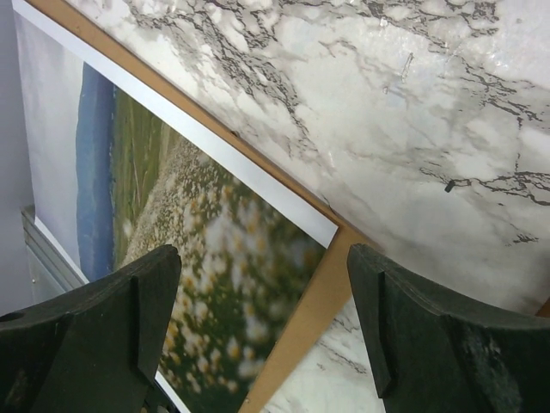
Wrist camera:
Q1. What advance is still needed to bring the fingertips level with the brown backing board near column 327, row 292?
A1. 0.6 centimeters.

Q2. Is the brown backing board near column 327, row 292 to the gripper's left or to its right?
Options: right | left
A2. right

